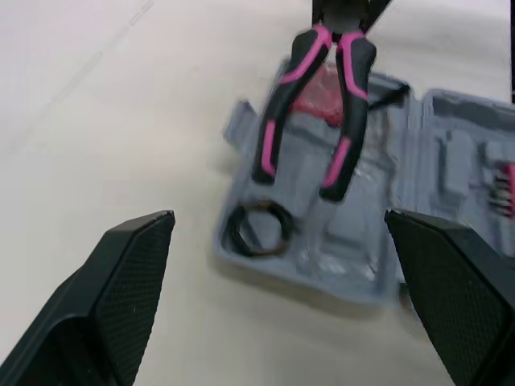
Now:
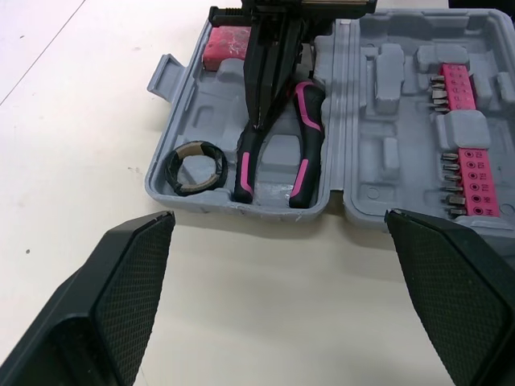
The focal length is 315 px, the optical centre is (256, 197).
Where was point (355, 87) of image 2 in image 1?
[423, 169]
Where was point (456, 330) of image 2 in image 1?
on the gripper
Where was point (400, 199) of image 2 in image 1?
hidden
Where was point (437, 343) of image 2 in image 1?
on the gripper
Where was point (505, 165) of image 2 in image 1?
out of view
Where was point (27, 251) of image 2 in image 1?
hidden
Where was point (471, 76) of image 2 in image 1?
out of view
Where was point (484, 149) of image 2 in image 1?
out of view
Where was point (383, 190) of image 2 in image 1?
hidden
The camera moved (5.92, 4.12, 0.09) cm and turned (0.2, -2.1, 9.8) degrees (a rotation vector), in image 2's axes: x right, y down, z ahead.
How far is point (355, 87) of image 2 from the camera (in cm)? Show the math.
Match in image 1: (423, 169)
Lens distortion: small
Without the rotation = (423, 169) rotated by (-0.2, 2.1, -9.8) degrees = (431, 140)
Parallax in x = 431 - 355 = 76 px
Pixels from centre = 431 - 256 = 175 px
Depth = (focal length · move right - pixels from centre · move ahead) / parallax = (315 · 5.92 - 175 · 0.09) / 76 = (1864.8 - 15.75) / 76 = 1849.05 / 76 = 24.3 cm
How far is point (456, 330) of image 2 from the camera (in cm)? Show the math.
Match in image 1: it moves with the camera, so can't triangulate
Depth by eye ≈ 6.8 cm
